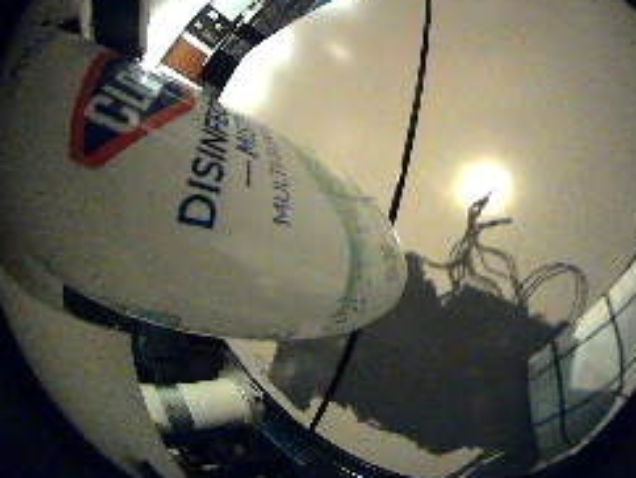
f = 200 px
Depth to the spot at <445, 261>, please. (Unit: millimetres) Looks like 136 mm.
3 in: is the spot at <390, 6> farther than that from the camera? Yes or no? yes
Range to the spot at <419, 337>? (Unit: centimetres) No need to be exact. Depth: 14 cm.
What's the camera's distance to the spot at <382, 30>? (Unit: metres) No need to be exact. The depth is 0.18 m.
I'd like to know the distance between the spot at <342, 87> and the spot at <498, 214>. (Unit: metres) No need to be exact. Just about 0.24 m.
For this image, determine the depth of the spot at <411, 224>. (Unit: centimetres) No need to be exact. Roughly 16 cm from the viewpoint.
